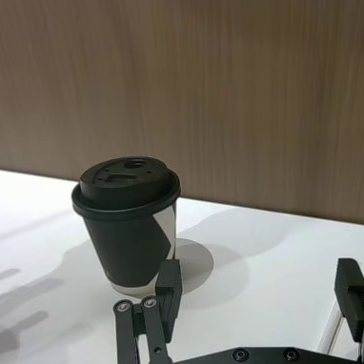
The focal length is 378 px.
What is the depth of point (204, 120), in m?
0.435
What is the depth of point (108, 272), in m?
0.327
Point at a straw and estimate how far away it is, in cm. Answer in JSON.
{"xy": [331, 328], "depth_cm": 29.8}
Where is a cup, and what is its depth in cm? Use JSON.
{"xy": [129, 222], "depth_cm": 28.6}
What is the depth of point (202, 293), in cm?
33.6
